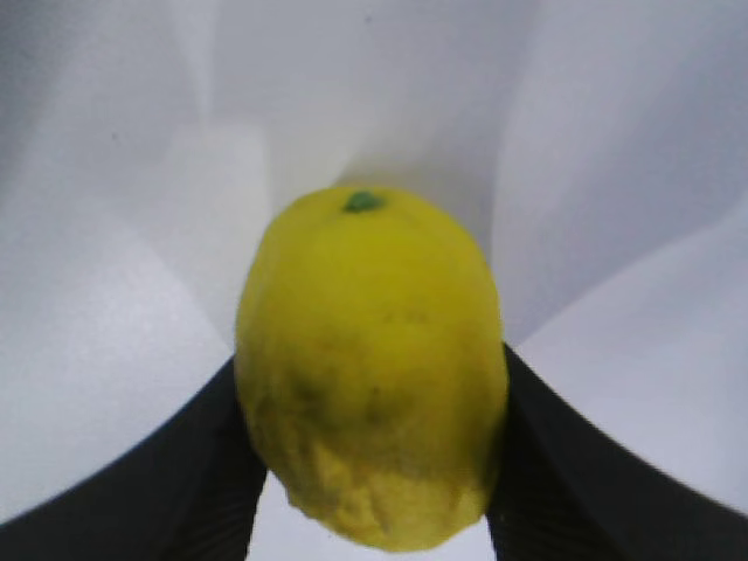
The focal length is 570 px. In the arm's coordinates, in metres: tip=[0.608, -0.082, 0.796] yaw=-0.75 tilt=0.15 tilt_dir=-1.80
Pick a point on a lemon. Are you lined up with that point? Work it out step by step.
Lemon: pixel (372, 362)
Going straight down, the gripper lands at: (370, 379)
Error right in the image: about -0.002 m
Error up in the image: about 0.031 m
Image right, in the arm's axes = (cos(yaw), sin(yaw)) = (cos(-0.75), sin(-0.75)) = (0.732, -0.682)
Image up, in the arm's axes = (-sin(yaw), cos(yaw)) = (0.682, 0.732)
Move = error right * image right + error up * image up = -0.002 * (0.732, -0.682) + 0.031 * (0.682, 0.732) = (0.020, 0.024) m
Goal = tip + move = (0.608, -0.082) + (0.020, 0.024) = (0.628, -0.058) m
Distance to move = sqrt(0.020^2 + 0.024^2) = 0.031 m
Lined up (within 0.02 m)? 0.031 >= 0.02, so no
